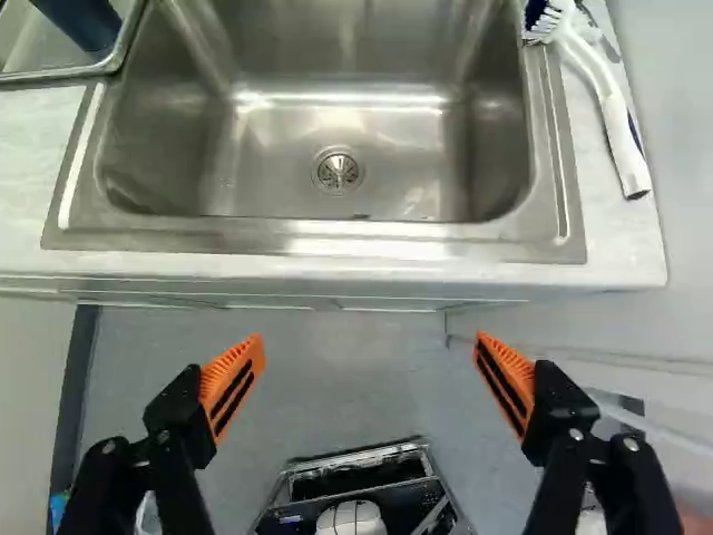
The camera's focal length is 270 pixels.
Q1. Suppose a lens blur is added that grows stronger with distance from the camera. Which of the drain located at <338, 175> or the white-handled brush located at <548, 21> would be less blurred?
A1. The white-handled brush.

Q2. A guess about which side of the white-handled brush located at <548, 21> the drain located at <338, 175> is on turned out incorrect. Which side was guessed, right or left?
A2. Right.

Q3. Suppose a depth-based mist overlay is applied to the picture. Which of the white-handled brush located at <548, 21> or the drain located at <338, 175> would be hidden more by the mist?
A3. The drain.

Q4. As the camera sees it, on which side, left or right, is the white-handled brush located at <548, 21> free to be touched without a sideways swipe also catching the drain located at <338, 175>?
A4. Right.

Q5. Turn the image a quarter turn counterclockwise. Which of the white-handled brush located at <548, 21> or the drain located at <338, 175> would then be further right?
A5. The drain.

